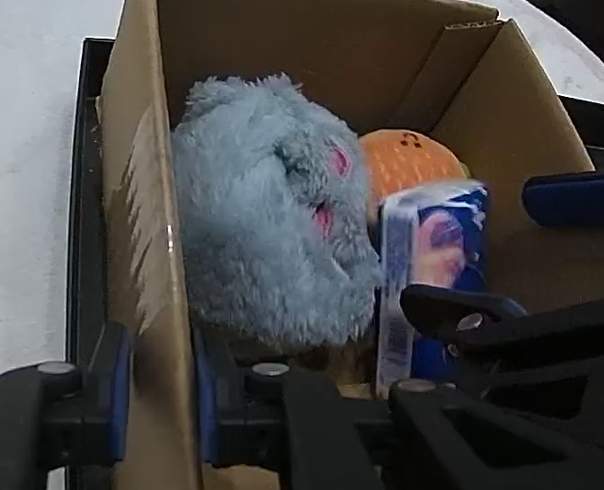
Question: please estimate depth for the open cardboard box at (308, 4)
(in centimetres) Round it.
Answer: It's about 24cm away.

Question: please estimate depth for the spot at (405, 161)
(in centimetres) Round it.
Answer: It's about 27cm away.

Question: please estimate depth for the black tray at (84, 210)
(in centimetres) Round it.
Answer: It's about 23cm away.

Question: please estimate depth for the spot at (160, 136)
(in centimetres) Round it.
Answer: It's about 16cm away.

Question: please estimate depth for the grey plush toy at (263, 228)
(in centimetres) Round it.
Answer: It's about 19cm away.

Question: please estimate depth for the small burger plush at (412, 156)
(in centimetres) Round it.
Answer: It's about 28cm away.

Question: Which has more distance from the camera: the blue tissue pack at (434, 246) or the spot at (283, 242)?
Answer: That's the blue tissue pack at (434, 246).

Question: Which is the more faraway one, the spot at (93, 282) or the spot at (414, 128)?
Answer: The spot at (414, 128), by depth.

